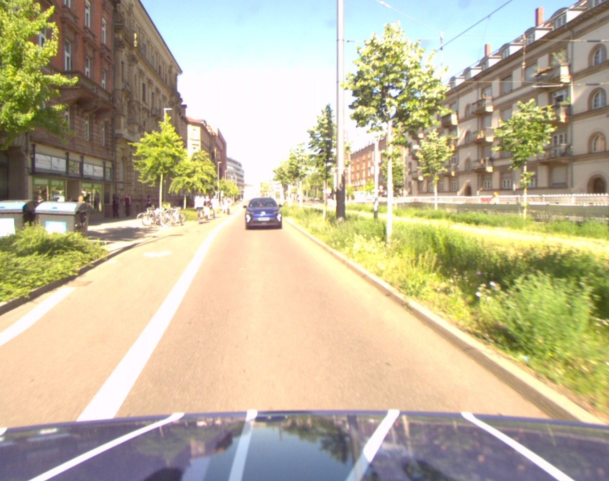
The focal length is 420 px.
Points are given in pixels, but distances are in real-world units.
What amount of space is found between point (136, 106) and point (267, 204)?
19.4 metres

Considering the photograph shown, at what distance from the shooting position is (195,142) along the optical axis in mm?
75738

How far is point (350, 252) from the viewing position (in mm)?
10945

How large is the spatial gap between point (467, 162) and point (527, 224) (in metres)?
32.9

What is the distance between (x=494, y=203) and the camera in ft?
98.0

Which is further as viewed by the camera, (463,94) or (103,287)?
(463,94)

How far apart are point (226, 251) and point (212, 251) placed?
1.43ft

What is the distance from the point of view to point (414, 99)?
34.2ft

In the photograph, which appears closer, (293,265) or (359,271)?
(359,271)

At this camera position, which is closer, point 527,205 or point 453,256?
point 453,256

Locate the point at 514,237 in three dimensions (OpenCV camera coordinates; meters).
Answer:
(8.01, -0.22, 17.67)

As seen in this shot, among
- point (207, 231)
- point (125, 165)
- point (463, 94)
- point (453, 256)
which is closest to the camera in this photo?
point (453, 256)

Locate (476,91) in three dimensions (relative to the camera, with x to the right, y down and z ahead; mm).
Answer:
(18938, -17029, 48830)

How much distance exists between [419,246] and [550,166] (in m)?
33.3

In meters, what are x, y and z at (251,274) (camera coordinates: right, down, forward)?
(-1.28, 0.73, 9.39)

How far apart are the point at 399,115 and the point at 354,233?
143 inches

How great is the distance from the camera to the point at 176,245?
14.8 metres

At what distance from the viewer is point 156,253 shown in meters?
12.8

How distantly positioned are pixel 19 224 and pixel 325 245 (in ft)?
29.1

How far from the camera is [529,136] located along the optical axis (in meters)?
21.9

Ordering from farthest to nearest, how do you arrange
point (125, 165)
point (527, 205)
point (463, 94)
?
point (463, 94)
point (125, 165)
point (527, 205)

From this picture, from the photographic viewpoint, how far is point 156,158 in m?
27.7

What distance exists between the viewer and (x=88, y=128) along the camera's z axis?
25.9 meters
